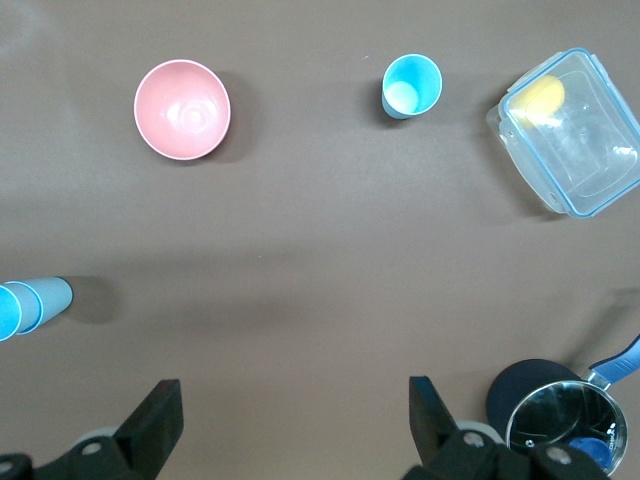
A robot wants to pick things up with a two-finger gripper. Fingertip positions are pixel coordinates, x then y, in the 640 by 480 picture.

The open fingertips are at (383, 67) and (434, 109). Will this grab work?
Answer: Yes

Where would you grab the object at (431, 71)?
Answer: [[383, 68], [434, 109]]

